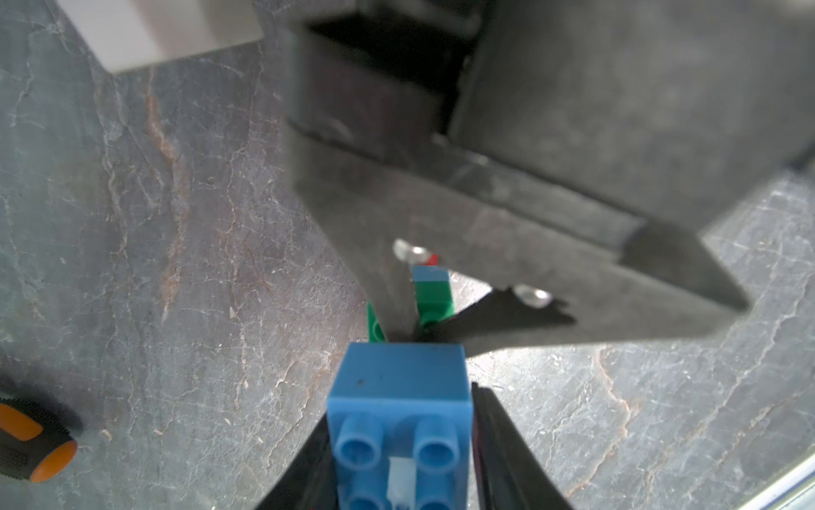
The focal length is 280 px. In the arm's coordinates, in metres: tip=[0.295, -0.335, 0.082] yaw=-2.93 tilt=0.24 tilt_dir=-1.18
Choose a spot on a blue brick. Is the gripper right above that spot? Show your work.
Blue brick: pixel (400, 402)
Where the gripper would land: (411, 409)
Offset right in the image ≈ -0.001 m
Offset up in the image ≈ 0.023 m
Image right, in the arm's axes = (cos(yaw), sin(yaw)) = (cos(-2.93), sin(-2.93)) = (-0.978, -0.210)
Image up, in the arm's axes = (-sin(yaw), cos(yaw)) = (0.210, -0.978)
Move = offset right · image right + offset up · image up = -0.001 · (-0.978, -0.210) + 0.023 · (0.210, -0.978) = (0.006, -0.022) m
Target = tip + move = (0.295, -0.335) + (0.006, -0.022) = (0.301, -0.357) m
Distance to move = √(0.006² + (-0.022)²) = 0.023 m
Lined up (within 0.02 m)? 0.023 ≥ 0.02, so no
